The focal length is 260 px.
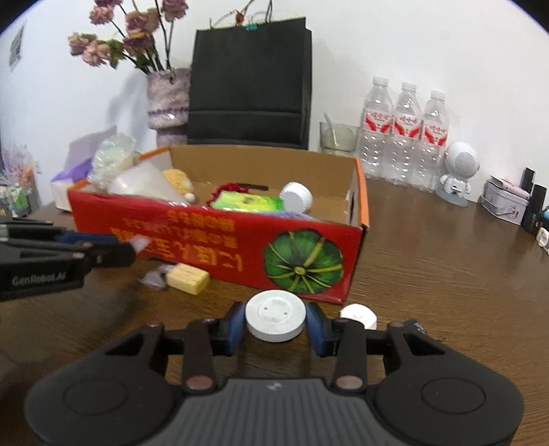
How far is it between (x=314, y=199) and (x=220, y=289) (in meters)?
0.226

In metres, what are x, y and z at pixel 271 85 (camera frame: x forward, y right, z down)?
(0.413, -0.009, -0.307)

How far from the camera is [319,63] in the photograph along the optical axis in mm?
453

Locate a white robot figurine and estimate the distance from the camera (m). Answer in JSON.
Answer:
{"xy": [458, 172], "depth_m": 0.418}

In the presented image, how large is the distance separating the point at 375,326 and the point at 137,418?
169mm

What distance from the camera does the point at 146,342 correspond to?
7.2cm

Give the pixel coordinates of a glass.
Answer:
(338, 139)

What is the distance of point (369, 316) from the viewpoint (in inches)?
6.90

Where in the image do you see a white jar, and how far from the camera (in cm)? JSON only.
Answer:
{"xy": [297, 196], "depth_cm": 30.8}

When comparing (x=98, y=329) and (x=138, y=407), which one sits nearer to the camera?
(x=138, y=407)

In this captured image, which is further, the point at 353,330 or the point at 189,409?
the point at 353,330

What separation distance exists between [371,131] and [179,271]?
0.449 meters

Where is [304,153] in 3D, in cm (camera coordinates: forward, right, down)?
(35.8, 4.2, -13.8)

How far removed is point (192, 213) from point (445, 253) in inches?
11.51

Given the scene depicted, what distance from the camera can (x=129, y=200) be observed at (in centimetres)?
19.7

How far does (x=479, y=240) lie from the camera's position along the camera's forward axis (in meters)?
0.309

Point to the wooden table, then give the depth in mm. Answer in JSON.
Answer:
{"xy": [446, 274], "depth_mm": 234}

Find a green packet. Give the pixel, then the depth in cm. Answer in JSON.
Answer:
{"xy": [247, 202], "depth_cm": 23.4}

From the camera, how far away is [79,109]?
69.5 cm

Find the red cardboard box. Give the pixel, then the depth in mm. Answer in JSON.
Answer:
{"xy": [220, 244], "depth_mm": 193}

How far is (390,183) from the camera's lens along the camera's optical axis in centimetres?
49.8

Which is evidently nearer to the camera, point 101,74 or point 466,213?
point 466,213

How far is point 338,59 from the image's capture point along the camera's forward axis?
1.429ft
